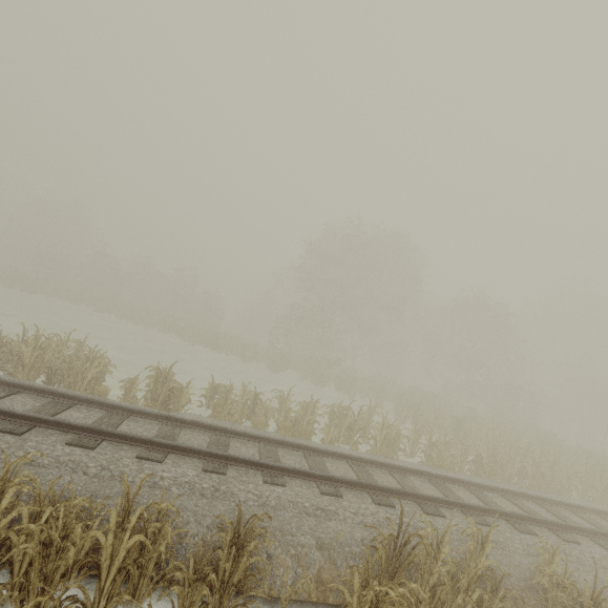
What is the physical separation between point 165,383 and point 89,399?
271cm

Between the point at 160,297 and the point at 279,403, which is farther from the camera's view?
the point at 160,297

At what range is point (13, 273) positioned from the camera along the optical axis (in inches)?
1342

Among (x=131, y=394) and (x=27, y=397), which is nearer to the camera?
(x=27, y=397)

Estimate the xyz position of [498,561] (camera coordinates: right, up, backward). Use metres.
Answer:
(3.79, -5.02, -6.45)

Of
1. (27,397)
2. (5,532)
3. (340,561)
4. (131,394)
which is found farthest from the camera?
(131,394)

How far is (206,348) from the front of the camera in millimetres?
28338

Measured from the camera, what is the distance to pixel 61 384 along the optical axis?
36.3ft

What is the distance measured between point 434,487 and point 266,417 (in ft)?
18.6

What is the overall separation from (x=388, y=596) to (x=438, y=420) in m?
15.6

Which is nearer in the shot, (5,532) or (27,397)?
(5,532)

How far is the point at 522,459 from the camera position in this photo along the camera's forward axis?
550 inches

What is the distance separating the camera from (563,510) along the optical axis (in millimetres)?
9992

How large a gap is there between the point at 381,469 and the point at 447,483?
6.91 feet

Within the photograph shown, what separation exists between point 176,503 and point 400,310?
2474cm

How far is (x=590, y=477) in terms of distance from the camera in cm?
1411

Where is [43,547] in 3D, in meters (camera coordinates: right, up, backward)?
(-3.06, -2.87, -3.97)

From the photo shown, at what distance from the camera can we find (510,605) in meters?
5.17

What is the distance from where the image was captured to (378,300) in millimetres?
29271

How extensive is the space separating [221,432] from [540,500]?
9.73 m

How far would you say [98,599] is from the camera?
396 centimetres

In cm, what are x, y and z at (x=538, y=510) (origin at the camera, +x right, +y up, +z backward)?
(666, -589, -940)

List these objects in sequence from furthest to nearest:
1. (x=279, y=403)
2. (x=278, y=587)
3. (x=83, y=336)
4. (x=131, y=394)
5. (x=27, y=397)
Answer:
(x=83, y=336) > (x=279, y=403) > (x=131, y=394) > (x=27, y=397) > (x=278, y=587)
